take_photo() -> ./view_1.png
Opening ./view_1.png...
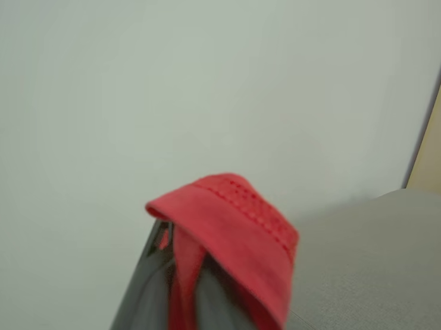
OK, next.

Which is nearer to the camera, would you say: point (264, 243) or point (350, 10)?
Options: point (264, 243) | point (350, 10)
point (264, 243)
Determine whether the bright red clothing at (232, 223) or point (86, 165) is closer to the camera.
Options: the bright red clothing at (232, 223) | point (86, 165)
the bright red clothing at (232, 223)
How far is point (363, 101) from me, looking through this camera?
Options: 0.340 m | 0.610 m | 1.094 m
1.094 m
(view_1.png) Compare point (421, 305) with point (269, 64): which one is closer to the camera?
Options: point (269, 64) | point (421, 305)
point (421, 305)
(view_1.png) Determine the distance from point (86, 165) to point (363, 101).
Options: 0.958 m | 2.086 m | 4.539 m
0.958 m
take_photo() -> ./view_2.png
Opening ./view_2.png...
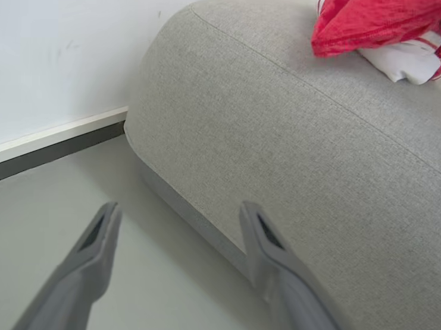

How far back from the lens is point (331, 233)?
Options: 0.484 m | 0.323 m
0.323 m
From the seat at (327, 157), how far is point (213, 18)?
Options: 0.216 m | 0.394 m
0.216 m
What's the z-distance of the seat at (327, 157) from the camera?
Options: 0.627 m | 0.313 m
0.313 m
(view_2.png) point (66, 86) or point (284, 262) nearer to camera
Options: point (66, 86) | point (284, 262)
point (284, 262)
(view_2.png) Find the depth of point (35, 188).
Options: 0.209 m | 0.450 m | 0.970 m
0.450 m
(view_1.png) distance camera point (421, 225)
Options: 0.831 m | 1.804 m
0.831 m
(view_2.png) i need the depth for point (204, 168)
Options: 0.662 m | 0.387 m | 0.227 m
0.387 m
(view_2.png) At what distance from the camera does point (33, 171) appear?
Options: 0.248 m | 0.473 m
0.473 m
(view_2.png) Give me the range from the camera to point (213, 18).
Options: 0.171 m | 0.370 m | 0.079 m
0.370 m
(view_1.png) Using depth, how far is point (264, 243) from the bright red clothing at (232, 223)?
0.010 m.
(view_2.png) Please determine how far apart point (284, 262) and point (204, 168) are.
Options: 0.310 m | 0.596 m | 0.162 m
0.310 m
